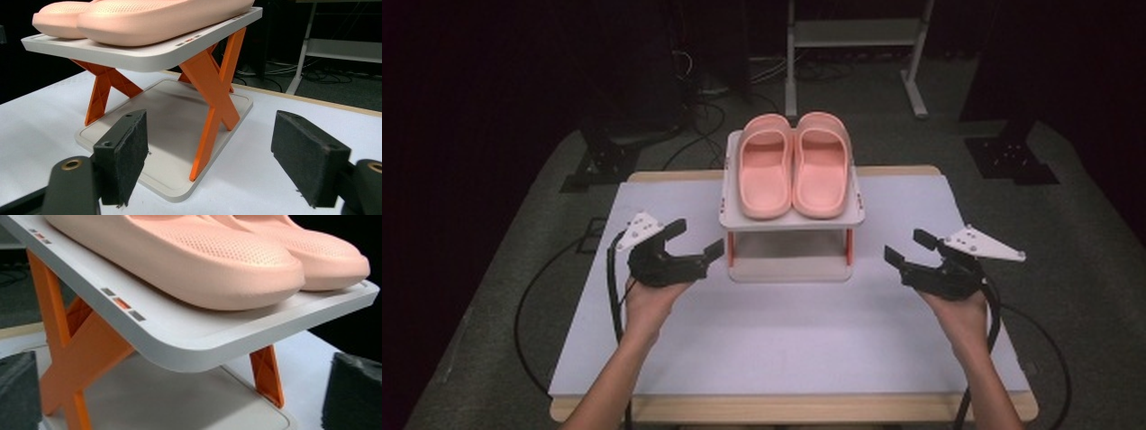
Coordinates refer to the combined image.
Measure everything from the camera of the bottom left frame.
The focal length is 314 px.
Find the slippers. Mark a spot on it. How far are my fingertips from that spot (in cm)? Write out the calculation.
Where the fingertips would meet: pixel (181, 364), depth ≈ 11.4 cm
Slippers: pixel (173, 250), depth ≈ 16.6 cm
Forward = object depth - fingertip depth = 16.6 - 11.4 = 5.2 cm
Right of the fingertips ≈ 0.1 cm
Down from the fingertips ≈ -5.7 cm
Distance = √(forward² + right² + down²) = √(5.2² + 0.1² + (-5.7)²) = 7.7 cm
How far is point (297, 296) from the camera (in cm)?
21.1
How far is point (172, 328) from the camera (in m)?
0.147
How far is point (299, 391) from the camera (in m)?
0.422
